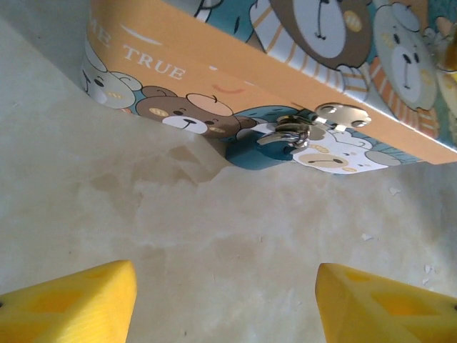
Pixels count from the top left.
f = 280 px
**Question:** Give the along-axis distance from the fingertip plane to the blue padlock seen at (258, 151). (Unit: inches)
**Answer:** 2.0 in

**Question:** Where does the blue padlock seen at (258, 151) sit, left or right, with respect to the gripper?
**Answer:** right

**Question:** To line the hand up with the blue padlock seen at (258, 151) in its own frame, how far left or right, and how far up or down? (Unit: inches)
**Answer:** 0.6 in to the right, 0.9 in up

